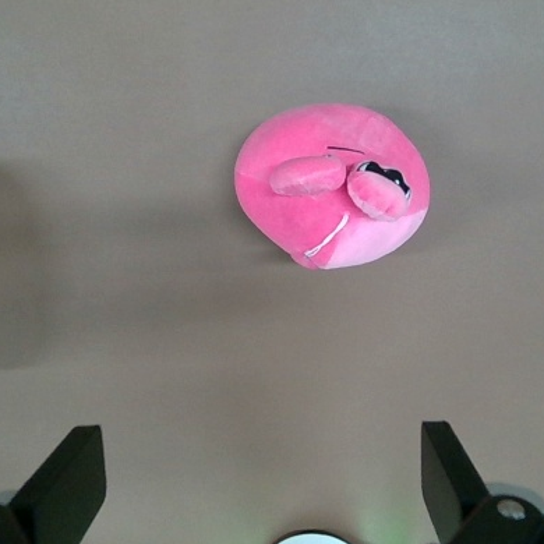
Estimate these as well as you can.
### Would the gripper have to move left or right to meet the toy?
right

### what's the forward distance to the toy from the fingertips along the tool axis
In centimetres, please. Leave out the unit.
27.3

